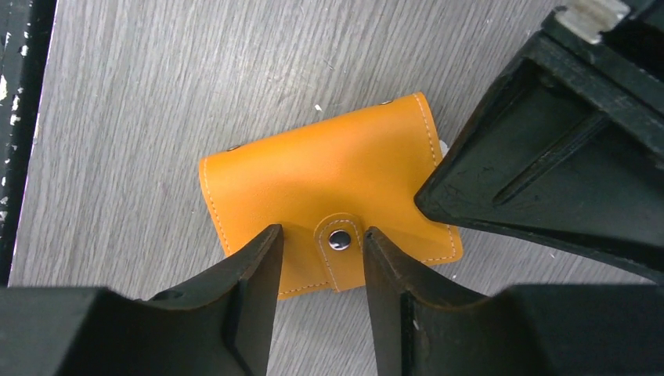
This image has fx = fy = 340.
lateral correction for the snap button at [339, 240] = 0.3 inches right
